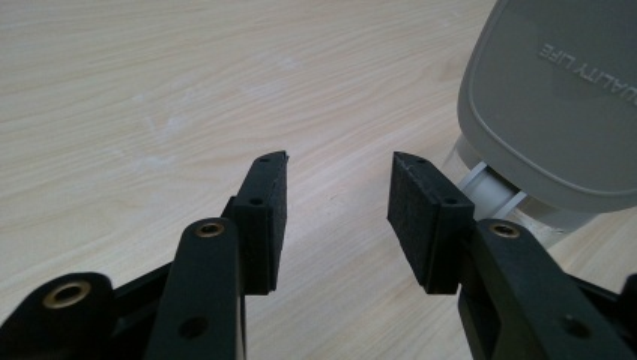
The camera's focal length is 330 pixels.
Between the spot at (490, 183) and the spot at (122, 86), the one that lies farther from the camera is the spot at (122, 86).
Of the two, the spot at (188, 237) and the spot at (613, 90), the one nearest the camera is the spot at (188, 237).
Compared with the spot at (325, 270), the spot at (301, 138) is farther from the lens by 70 millimetres.
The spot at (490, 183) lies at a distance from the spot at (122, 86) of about 300 millimetres.
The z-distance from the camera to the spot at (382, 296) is 193 millimetres.
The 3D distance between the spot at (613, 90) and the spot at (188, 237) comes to 123 millimetres.
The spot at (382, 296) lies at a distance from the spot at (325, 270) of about 37 millimetres.
